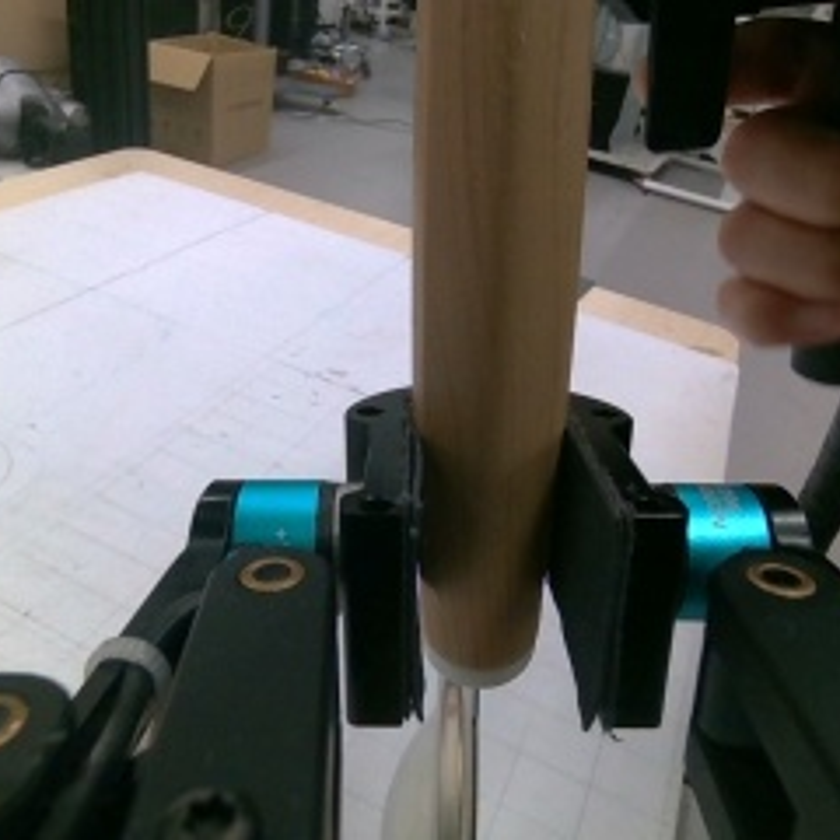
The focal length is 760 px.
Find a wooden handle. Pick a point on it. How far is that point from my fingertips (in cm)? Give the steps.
Where the fingertips would meet: at (479, 462), depth: about 11.2 cm
Wooden handle: at (505, 47), depth: about 7.7 cm
Forward = object depth - fingertip depth = 7.7 - 11.2 = -3.5 cm
Right of the fingertips: about -0.1 cm
Down from the fingertips: about -4.4 cm
Distance = sqrt(forward^2 + right^2 + down^2) = sqrt((-3.5)^2 + (-0.1)^2 + (-4.4)^2) = 5.6 cm
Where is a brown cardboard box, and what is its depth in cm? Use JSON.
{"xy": [211, 68], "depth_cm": 247.6}
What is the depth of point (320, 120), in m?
3.60
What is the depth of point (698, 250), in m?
2.84
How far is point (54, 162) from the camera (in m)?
2.28
